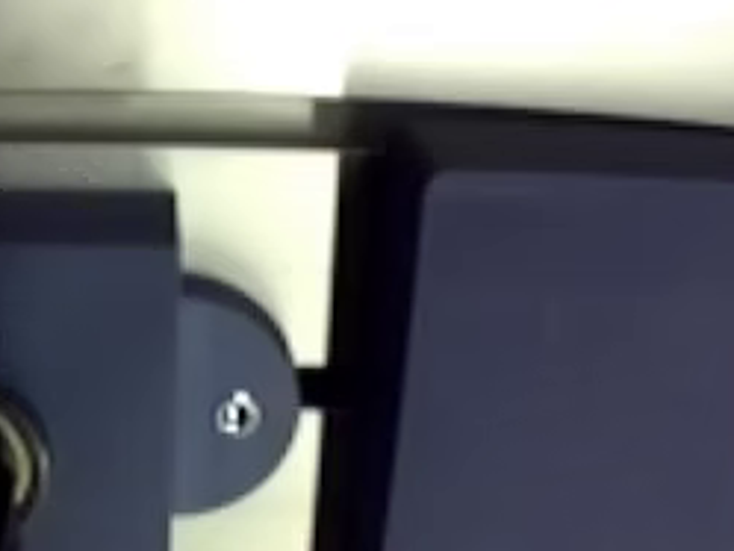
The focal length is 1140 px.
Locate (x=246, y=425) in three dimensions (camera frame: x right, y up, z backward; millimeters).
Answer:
(-21, -26, -197)

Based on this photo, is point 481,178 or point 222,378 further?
point 222,378

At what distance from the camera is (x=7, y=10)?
17.0 cm

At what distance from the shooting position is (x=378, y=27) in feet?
0.60

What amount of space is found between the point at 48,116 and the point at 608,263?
0.10 meters

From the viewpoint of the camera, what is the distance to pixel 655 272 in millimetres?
203

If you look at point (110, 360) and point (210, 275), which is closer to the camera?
point (110, 360)

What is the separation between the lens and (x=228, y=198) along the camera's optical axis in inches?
7.47

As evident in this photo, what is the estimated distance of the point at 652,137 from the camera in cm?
18.8

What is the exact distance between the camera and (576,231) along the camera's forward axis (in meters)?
0.20

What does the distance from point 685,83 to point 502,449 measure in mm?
76

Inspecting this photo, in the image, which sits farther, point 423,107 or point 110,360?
point 423,107

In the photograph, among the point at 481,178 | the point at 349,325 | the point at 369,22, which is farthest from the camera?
the point at 349,325

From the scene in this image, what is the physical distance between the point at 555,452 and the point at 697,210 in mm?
54

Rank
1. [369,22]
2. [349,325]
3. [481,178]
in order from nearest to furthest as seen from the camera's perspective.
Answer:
[481,178] < [369,22] < [349,325]

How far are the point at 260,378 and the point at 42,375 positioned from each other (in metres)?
0.04

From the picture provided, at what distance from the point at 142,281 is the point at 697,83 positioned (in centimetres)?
10.4

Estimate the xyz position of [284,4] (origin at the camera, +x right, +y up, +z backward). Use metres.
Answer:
(-0.012, 0.043, -0.178)

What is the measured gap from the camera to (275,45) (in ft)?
0.59

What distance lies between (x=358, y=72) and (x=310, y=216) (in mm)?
26

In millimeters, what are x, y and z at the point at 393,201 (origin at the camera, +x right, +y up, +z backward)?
(4, 12, -179)

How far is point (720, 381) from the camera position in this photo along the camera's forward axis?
215 mm

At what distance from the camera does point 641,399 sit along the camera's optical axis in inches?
8.42
